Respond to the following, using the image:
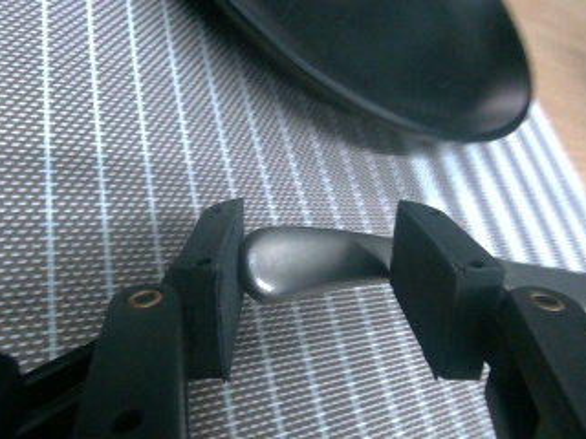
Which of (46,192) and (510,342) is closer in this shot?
(510,342)

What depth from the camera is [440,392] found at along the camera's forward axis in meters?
0.135

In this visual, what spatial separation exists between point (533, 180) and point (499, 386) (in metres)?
0.194

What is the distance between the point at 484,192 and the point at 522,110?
4.2cm

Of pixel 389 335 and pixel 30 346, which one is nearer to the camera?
pixel 30 346

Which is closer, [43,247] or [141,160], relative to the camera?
[43,247]

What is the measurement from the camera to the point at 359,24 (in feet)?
0.650

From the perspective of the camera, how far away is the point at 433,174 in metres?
0.184

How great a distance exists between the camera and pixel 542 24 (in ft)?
1.175

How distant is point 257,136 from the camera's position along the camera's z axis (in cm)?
14.2

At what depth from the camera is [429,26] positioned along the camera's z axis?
0.751 feet

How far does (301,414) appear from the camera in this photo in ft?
0.356

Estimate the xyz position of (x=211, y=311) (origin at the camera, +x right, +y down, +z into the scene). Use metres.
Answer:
(-0.015, 0.017, 0.072)

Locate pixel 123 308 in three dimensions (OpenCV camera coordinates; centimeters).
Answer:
(-2.8, 1.5, 6.4)

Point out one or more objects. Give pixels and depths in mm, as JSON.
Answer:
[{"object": "knife", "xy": [312, 264], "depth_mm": 97}]

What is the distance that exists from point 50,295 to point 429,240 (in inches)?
3.42

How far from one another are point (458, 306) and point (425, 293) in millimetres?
11

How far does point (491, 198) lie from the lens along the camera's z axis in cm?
19.9
